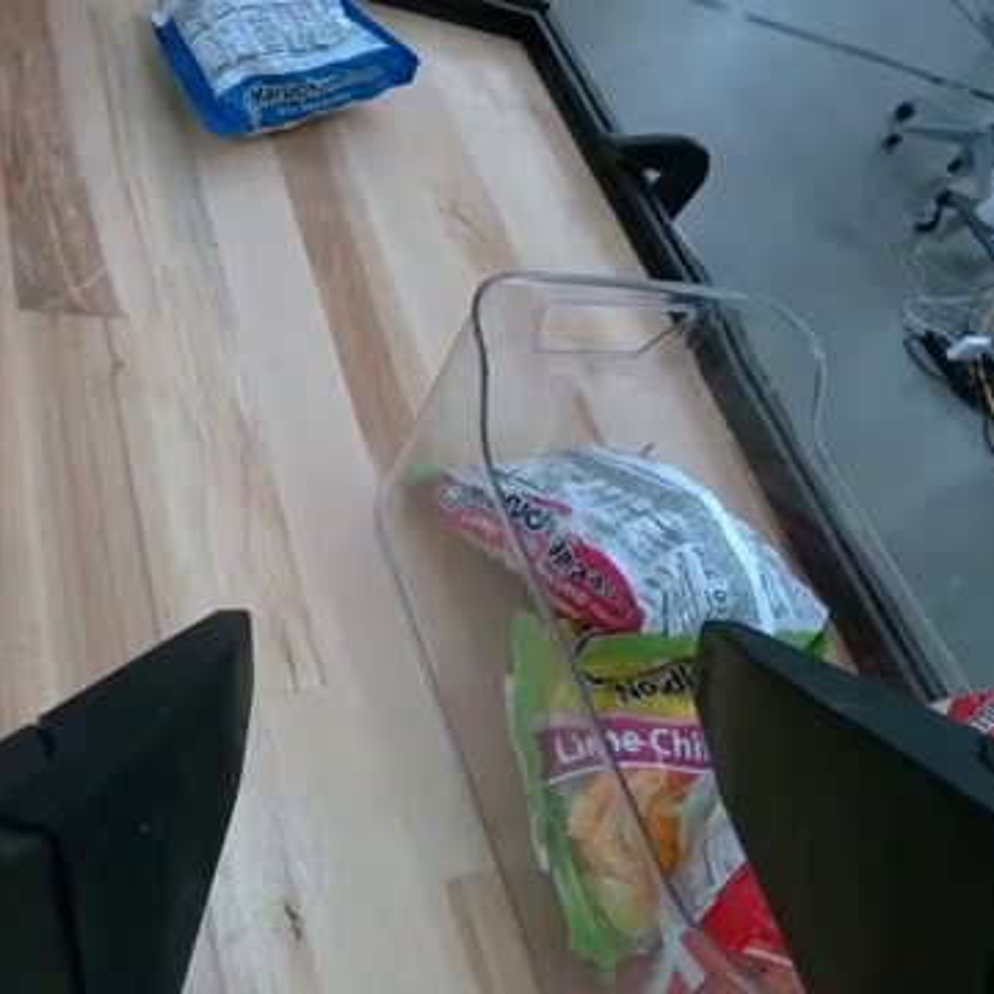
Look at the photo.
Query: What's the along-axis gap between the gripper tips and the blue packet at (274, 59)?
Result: Approximately 38.4 cm.
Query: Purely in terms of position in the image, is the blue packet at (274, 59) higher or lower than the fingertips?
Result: Higher.
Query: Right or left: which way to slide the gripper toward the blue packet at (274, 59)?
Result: Left.
